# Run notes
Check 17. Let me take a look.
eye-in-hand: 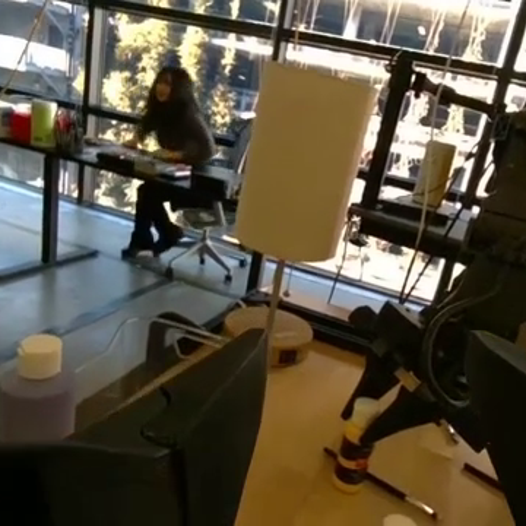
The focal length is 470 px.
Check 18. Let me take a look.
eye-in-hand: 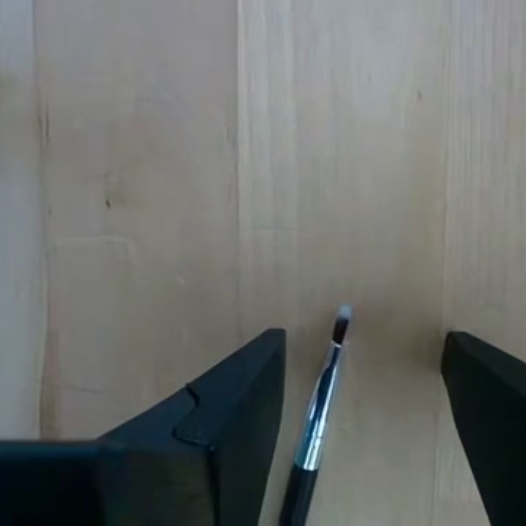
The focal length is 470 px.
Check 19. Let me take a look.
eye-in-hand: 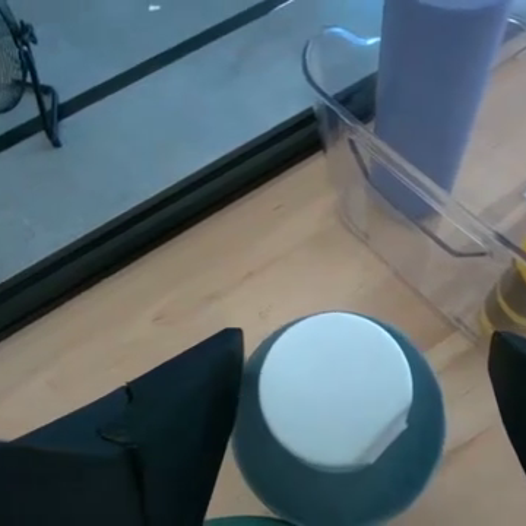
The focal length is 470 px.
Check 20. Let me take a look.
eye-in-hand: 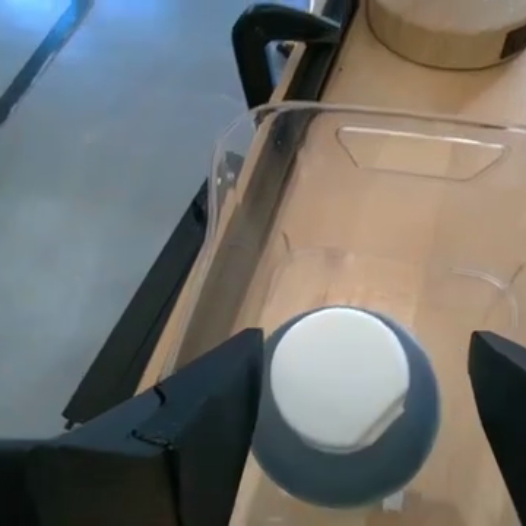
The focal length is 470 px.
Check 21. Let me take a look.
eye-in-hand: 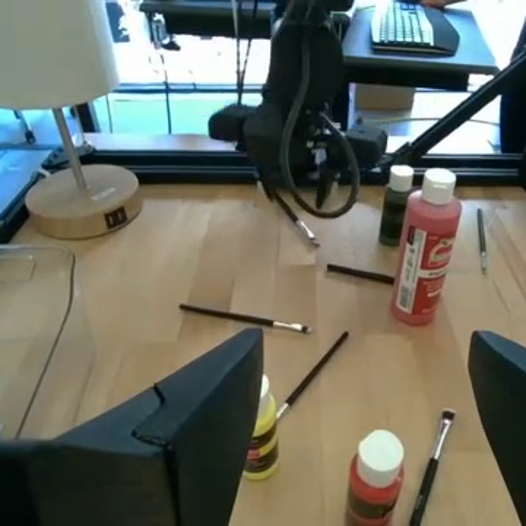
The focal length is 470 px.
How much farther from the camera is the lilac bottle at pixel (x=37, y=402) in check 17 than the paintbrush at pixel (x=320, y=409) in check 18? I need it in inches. 8
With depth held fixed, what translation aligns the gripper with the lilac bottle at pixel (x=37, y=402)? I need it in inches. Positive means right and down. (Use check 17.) [-8, +6]
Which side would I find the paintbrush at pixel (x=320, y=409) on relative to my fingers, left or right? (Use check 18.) left
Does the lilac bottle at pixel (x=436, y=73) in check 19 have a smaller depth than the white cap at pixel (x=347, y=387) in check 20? No.
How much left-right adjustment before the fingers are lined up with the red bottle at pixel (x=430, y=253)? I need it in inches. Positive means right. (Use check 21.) +3
